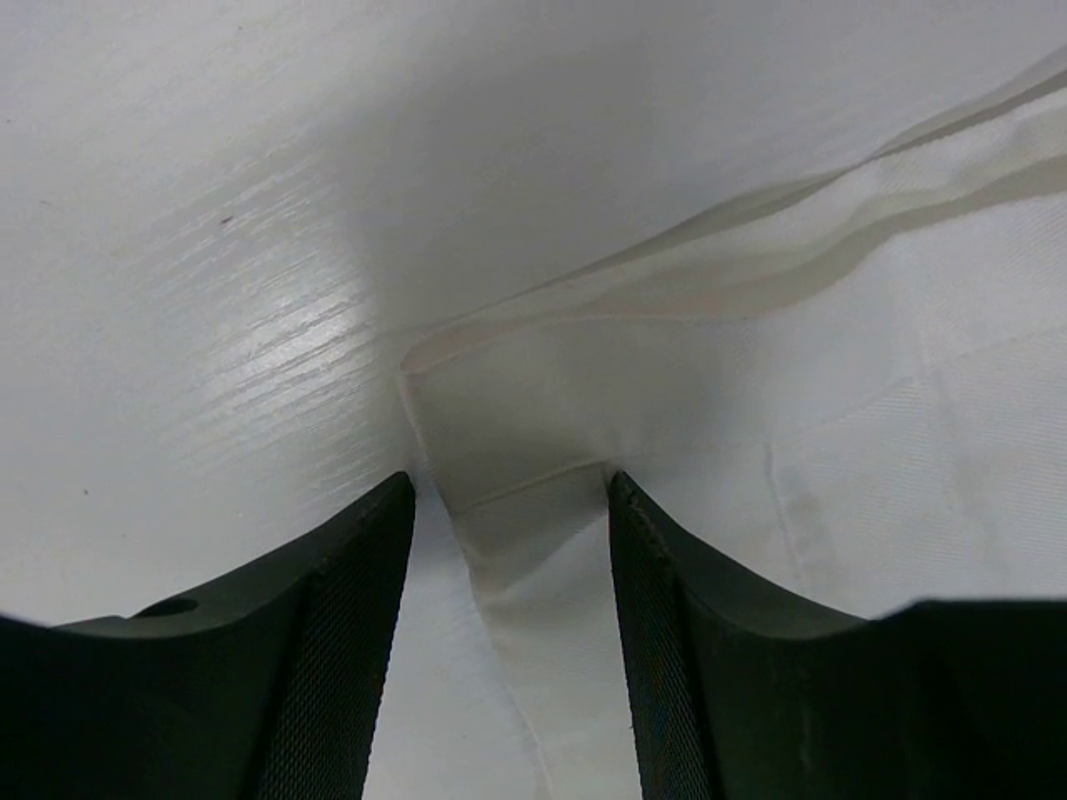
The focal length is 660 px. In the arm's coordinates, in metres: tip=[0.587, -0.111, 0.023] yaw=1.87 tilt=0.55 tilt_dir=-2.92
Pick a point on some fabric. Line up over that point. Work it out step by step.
Fabric: at (827, 375)
Going straight down, the gripper lands at: (506, 475)
Gap right in the picture ≈ 0.072 m
Gap up in the picture ≈ 0.024 m
Picture right, in the arm's axes = (cos(yaw), sin(yaw)) = (cos(1.87), sin(1.87)) = (-0.295, 0.956)
Picture up, in the arm's axes = (-sin(yaw), cos(yaw)) = (-0.956, -0.295)
Move = gap right × picture right + gap up × picture up = 0.072 × (-0.295, 0.956) + 0.024 × (-0.956, -0.295) = (-0.044, 0.062) m
Target = tip + move = (0.587, -0.111) + (-0.044, 0.062) = (0.543, -0.049) m
Distance to move = √((-0.044)² + 0.062²) = 0.076 m
Already lined up (within 0.02 m)? 0.076 ≥ 0.02, so no
